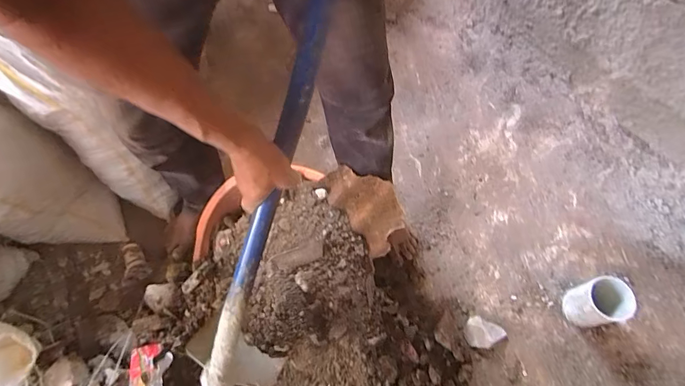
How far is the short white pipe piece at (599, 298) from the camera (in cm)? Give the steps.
Edges: (561, 307), (634, 295)
Real span ≈ 16.1 cm
Span in pixels = √((634 − 561)² + (307 − 295)²) = 74 px
Focal length ≈ 380 px
Depth = focal length × real span / span in pixels = 380 × 16.1 / 74 = 82.7 cm
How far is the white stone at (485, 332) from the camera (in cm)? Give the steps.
Edges: (463, 332), (506, 332)
Real span ≈ 9.9 cm
Span in pixels = 506 − 463 = 43 px
Depth = focal length × real span / span in pixels = 380 × 9.9 / 43 = 87.5 cm
